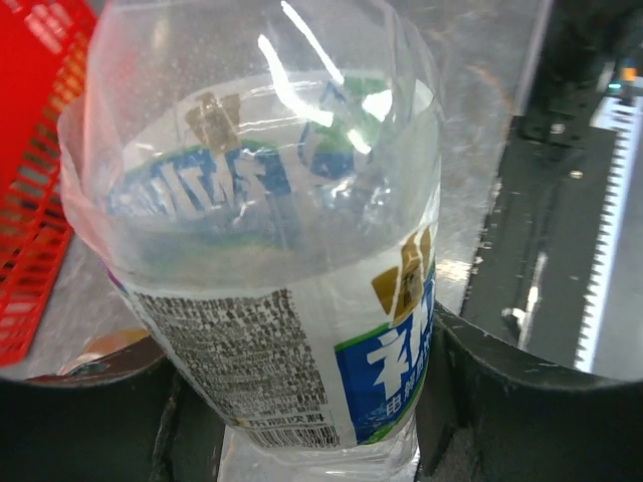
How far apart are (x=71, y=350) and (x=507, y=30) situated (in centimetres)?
62.9

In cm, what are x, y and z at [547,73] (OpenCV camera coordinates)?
(24.6, -18.9, 43.6)

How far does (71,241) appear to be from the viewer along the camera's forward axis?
1.536 feet

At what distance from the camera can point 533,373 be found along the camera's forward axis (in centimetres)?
6.8

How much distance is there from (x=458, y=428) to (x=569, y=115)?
17.69 inches

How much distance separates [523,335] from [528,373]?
36.3 cm

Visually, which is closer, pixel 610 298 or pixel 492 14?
pixel 610 298

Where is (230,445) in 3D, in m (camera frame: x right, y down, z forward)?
(-0.099, 0.207, 0.397)

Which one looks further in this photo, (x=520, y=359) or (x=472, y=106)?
(x=472, y=106)

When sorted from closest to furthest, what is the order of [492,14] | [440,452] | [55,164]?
[440,452]
[55,164]
[492,14]

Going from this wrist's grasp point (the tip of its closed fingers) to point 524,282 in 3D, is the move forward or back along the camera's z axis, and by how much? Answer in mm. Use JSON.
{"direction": "forward", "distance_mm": 250}

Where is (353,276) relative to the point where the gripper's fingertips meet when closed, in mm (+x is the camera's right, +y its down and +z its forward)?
(6, -15, -91)

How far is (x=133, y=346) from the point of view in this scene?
0.089m

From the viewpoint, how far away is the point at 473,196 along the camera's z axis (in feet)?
1.399

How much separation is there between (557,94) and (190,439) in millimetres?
491

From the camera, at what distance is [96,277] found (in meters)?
0.455

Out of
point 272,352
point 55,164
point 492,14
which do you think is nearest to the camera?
point 272,352

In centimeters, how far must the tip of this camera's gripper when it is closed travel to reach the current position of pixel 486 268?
30.8

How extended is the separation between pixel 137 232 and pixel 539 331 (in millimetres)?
413

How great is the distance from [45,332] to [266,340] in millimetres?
504

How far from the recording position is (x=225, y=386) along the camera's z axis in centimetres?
7.2

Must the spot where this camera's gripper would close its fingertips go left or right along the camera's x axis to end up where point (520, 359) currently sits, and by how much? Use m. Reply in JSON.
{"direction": "right", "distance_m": 0.041}

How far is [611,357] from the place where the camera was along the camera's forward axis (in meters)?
0.375

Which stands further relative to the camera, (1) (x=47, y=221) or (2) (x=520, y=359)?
(1) (x=47, y=221)

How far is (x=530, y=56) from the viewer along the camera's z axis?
45.2 cm

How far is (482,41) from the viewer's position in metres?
0.467

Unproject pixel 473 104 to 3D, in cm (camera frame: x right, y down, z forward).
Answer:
(16.8, -15.8, 45.0)
